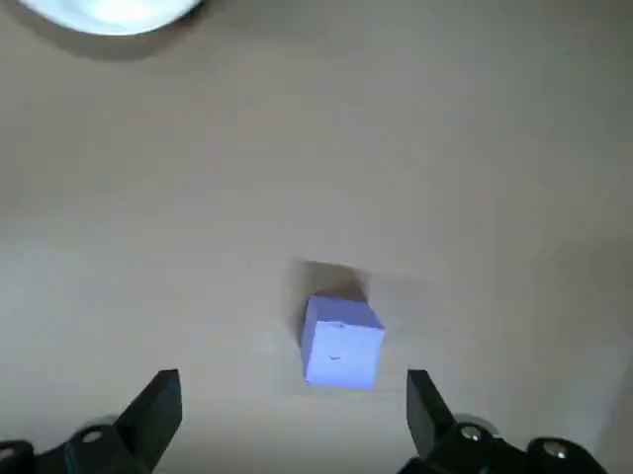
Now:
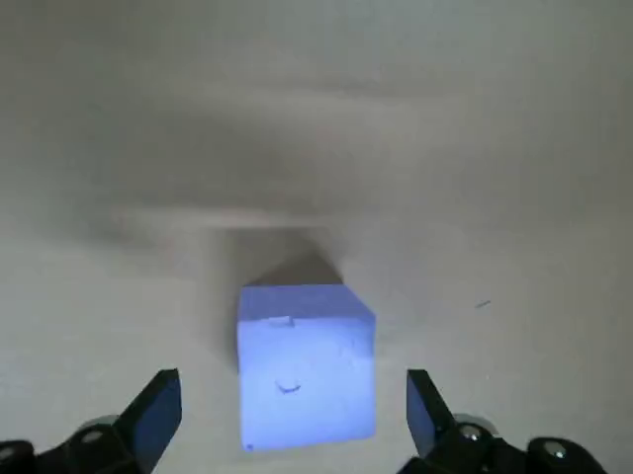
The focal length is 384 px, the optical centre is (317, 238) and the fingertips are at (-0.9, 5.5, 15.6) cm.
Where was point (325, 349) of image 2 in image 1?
[358, 342]
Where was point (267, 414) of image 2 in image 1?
[324, 368]
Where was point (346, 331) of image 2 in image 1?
[368, 334]
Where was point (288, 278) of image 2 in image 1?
[337, 294]
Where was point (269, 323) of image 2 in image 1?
[331, 324]
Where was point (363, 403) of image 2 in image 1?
[374, 371]
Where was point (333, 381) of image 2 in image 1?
[360, 358]
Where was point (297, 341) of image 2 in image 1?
[345, 335]
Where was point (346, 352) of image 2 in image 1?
[369, 346]
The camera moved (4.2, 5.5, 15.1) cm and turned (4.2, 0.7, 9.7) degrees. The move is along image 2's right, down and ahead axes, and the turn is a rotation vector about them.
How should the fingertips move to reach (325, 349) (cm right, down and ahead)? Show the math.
In image 1: (358, 342)
Lens distortion: small
With the camera's turn undone = (358, 342) rotated by (-4.2, -0.7, -9.7) degrees = (374, 364)
Disparity in x = 374 - 325 = 49 px
Pixels from centre = 374 - 317 = 57 px
Depth = (focal length * move right - pixels from centre * move ahead) / disparity = (384 * 4.2 - 57 * 15.1) / 49 = (1612.8 - 860.7) / 49 = 752.1 / 49 = 15.3 cm
Right of the camera = (x - centre x) * depth / focal length = (325 - 317) * 15.3 / 384 = 0.3 cm
Down from the camera = (y - centre y) * depth / focal length = (349 - 238) * 15.3 / 384 = 4.4 cm
Offset = (right, down, depth) - fingertips = (0.3, 4.4, 15.3) - (-0.9, 5.5, 15.6) = (1.2, -1.1, -0.3) cm
Would closing now pinch that exact spot? maybe
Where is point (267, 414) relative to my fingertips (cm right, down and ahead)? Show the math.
In image 1: (324, 368)
Lens distortion: small
With the camera's turn undone = (324, 368) rotated by (-4.2, -0.7, -9.7) degrees = (344, 397)
Disparity in x = 344 - 267 = 77 px
Pixels from centre = 344 - 317 = 27 px
Depth = (focal length * move right - pixels from centre * move ahead) / disparity = (384 * 4.2 - 27 * 15.1) / 77 = (1612.8 - 407.7) / 77 = 1205.1 / 77 = 15.7 cm
Right of the camera = (x - centre x) * depth / focal length = (267 - 317) * 15.7 / 384 = -2.0 cm
Down from the camera = (y - centre y) * depth / focal length = (414 - 238) * 15.7 / 384 = 7.2 cm
Offset = (right, down, depth) - fingertips = (-2.0, 7.2, 15.7) - (-0.9, 5.5, 15.6) = (-1.1, 1.7, 0.1) cm
Would closing now pinch that exact spot? maybe
